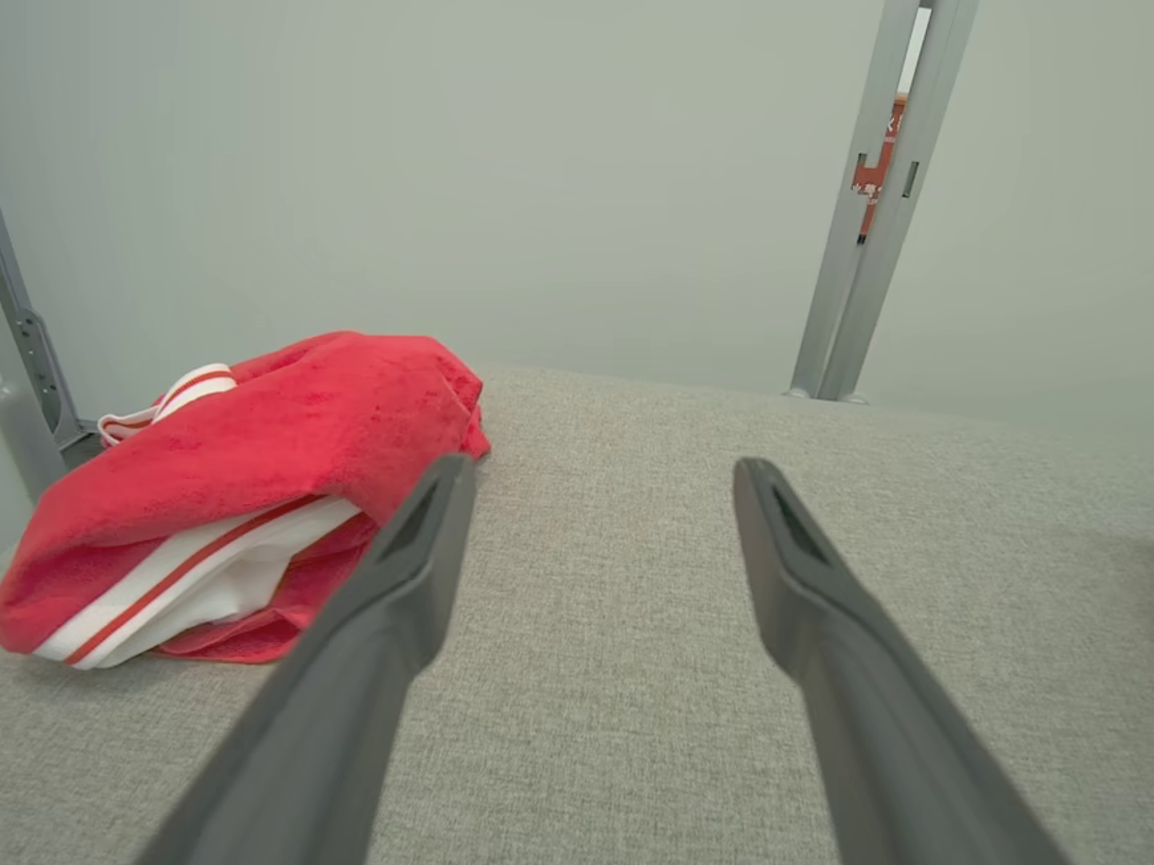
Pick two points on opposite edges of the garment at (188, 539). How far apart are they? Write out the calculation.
Physical size ~ 16.3 cm
Opposite edges: (65, 662), (393, 337)
Size in the image = sqrt((393 - 65)**2 + (662 - 337)**2) = 462 px
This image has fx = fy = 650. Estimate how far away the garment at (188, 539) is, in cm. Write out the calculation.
Distance from the camera = focal length * physical size / size in the image = 650 * 16.3 / 462 = 22.9 cm
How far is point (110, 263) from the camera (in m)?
0.773
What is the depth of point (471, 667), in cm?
23.6
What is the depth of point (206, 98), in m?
0.666
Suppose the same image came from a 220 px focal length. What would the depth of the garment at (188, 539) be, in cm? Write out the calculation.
Distance from the camera = focal length * physical size / size in the image = 220 * 16.3 / 462 = 7.8 cm
